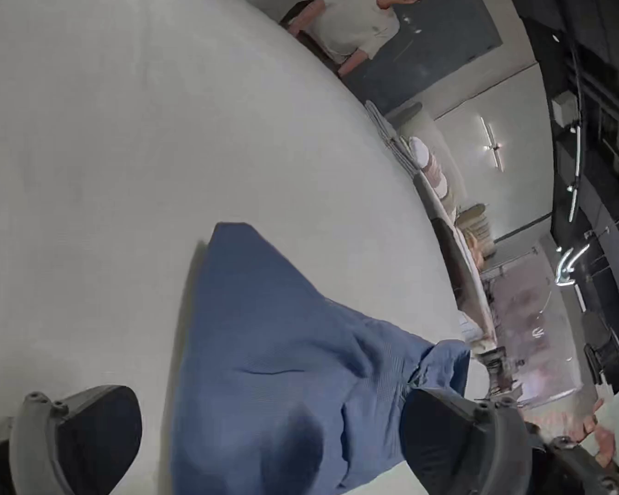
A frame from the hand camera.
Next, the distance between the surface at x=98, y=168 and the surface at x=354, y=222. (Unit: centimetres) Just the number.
28.3

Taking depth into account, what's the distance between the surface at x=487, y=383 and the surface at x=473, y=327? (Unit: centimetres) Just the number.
193.6

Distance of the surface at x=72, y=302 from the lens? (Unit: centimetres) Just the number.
7.5

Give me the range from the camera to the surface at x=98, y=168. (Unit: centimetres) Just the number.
10.6

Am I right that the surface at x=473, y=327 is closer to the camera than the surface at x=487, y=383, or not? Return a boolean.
true

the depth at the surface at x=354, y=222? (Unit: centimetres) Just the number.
33.3

